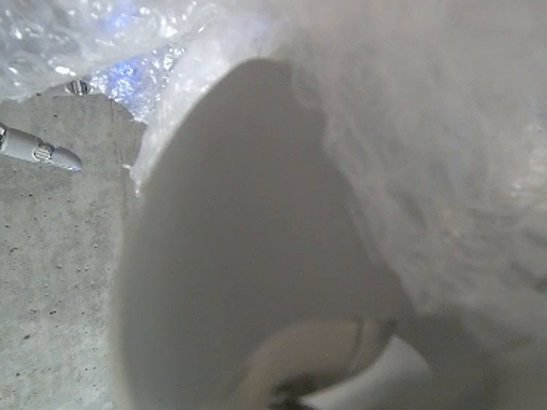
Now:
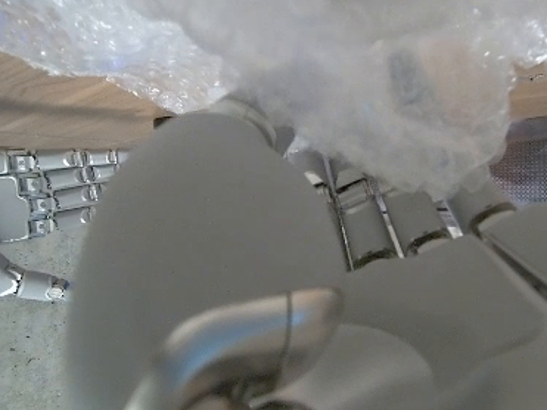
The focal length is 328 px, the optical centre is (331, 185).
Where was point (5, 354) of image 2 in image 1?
out of view
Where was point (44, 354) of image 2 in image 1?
[27, 246]
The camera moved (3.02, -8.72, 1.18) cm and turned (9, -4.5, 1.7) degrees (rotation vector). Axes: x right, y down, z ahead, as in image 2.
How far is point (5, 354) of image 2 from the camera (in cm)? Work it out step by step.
Match in image 1: out of view, so can't triangulate
Depth by eye: about 66.1 cm
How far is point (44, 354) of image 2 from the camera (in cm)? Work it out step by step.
Match in image 1: (27, 246)
Lens distortion: small, but non-square pixels can throw off triangulation
Depth by eye: about 71.2 cm
